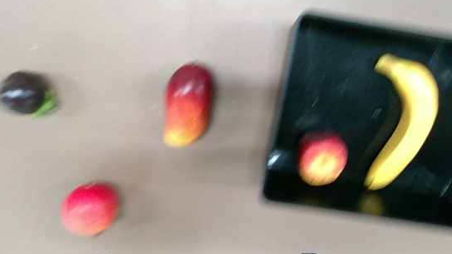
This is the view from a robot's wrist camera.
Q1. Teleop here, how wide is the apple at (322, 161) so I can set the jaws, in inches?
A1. 3 in

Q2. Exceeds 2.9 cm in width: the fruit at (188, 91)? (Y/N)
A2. Y

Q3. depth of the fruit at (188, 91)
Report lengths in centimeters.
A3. 43 cm

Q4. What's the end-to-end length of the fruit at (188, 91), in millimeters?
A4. 115 mm

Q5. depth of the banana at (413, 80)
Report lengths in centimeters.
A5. 42 cm

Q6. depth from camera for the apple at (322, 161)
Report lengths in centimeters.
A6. 45 cm

